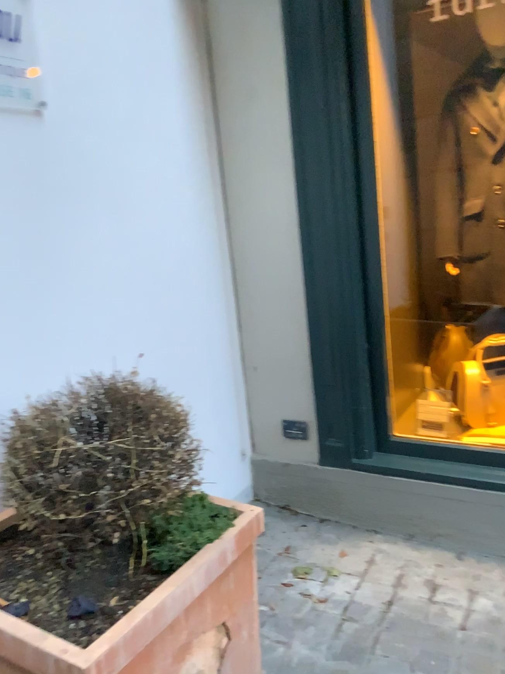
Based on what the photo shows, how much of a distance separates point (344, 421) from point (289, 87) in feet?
4.11

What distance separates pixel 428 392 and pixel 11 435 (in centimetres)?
193

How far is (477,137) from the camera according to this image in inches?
93.9

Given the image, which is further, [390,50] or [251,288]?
[390,50]

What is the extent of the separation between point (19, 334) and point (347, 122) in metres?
1.31

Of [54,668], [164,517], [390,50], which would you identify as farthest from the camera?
[390,50]

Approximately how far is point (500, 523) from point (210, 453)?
1.07 m

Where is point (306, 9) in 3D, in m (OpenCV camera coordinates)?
(0.18, -1.12, 2.07)

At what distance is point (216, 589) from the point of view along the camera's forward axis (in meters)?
1.31

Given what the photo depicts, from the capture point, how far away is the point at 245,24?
2206 mm

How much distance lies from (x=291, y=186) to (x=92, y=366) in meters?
0.99

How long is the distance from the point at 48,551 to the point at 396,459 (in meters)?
1.36

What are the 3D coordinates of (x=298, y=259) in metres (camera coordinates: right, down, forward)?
(0.17, -0.29, 2.31)

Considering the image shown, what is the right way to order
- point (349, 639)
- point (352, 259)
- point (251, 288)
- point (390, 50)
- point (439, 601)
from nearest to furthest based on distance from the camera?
point (349, 639), point (439, 601), point (352, 259), point (251, 288), point (390, 50)

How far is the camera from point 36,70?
163 centimetres

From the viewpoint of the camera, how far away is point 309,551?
2201 millimetres

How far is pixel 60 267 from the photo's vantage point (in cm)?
173

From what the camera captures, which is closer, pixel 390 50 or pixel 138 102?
pixel 138 102

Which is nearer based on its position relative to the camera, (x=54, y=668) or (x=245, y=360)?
(x=54, y=668)

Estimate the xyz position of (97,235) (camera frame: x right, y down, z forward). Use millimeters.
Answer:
(-468, -306, 1854)

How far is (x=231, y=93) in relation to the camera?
2.27 metres

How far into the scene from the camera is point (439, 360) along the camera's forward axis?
106 inches

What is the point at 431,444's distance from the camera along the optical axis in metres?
2.24
